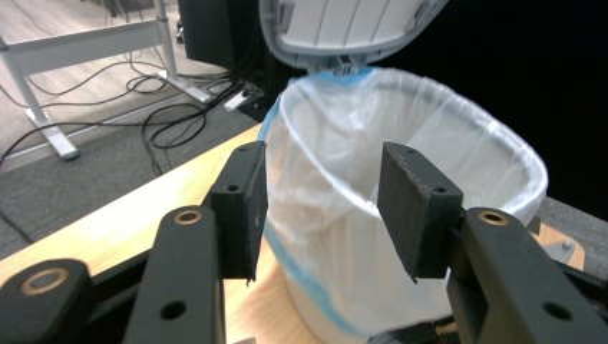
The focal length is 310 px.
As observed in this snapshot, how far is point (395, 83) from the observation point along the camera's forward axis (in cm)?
33.9

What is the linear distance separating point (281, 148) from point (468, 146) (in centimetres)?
17.9

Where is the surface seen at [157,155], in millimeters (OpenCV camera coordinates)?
(-687, -75, 1462)

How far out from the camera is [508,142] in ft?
0.861

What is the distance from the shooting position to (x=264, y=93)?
1913 mm

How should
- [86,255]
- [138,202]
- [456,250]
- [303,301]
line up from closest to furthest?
[456,250]
[303,301]
[86,255]
[138,202]

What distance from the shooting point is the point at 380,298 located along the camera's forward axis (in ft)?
0.716

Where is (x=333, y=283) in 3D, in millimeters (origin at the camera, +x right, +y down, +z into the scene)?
(24, 86, 239)

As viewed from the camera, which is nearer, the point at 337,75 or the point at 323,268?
the point at 323,268

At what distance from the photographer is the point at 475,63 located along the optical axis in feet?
3.848

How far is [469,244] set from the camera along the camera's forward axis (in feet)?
0.228

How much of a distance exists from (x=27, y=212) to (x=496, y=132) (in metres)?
1.508

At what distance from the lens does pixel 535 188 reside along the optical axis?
21.3 cm

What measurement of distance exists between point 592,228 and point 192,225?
70.58 inches

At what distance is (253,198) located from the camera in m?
0.086

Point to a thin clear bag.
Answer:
(337, 194)

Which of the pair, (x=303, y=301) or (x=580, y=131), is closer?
(x=303, y=301)

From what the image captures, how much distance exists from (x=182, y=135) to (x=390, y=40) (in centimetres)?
145.1
